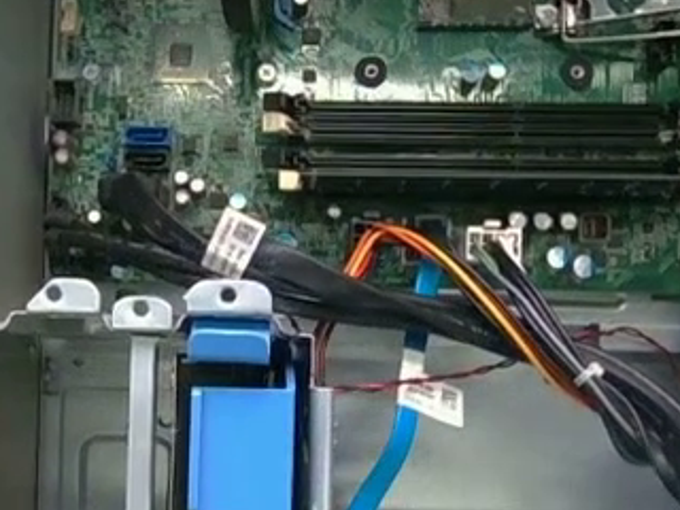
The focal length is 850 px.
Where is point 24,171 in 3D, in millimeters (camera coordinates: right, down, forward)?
(-102, -28, 265)

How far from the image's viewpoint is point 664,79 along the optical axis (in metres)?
0.331

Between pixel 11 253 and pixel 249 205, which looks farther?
pixel 249 205

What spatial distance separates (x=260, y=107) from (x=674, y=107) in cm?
14.6

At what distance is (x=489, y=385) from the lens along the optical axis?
1.092 feet

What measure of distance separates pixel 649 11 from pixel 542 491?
17.7 centimetres

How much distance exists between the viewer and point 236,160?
315 mm

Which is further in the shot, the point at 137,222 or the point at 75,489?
the point at 75,489

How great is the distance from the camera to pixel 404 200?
1.022 ft

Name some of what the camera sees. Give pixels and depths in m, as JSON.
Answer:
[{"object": "disk", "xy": [243, 440], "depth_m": 0.167}, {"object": "motherboard", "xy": [428, 11], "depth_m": 0.327}, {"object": "grey drive cage", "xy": [90, 502], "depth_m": 0.313}]

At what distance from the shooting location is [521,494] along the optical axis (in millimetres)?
329

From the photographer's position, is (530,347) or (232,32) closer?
(530,347)

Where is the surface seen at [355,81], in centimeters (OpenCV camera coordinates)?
(0.5, -6.4, 32.3)

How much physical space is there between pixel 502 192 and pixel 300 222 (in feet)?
0.232

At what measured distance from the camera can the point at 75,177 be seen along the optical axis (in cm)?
30.8

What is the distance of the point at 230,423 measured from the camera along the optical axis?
167mm

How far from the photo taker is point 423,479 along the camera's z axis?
1.073 ft

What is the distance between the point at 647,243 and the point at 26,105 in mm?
223
